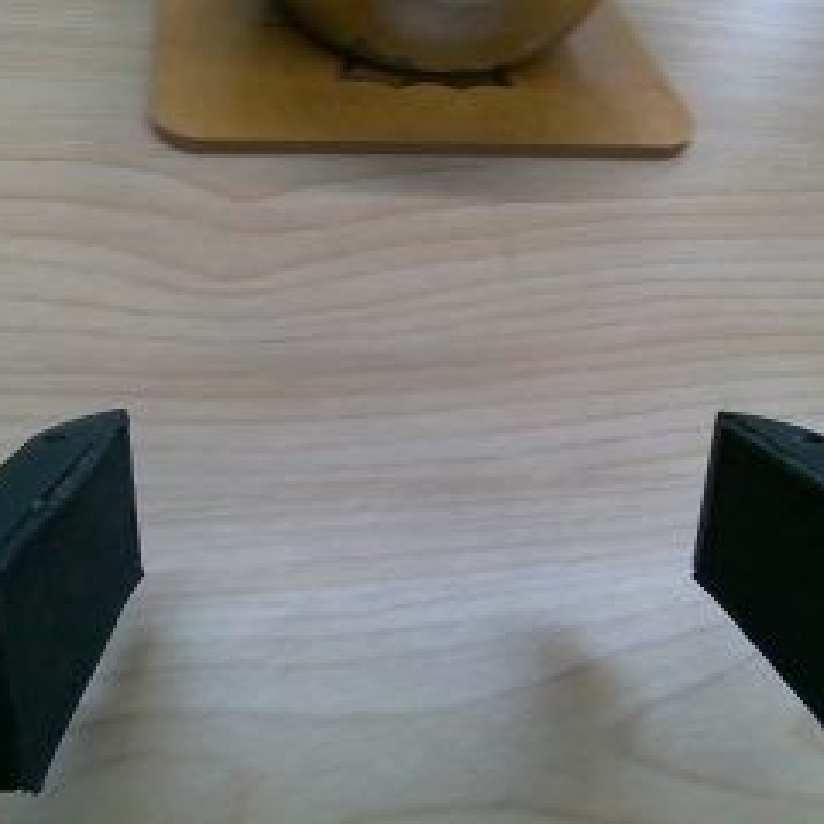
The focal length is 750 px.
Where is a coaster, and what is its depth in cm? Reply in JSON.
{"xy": [255, 90], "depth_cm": 18.5}
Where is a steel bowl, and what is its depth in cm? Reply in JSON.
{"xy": [427, 36], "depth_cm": 18.0}
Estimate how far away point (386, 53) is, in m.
0.187
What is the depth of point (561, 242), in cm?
16.8
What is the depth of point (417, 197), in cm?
17.2
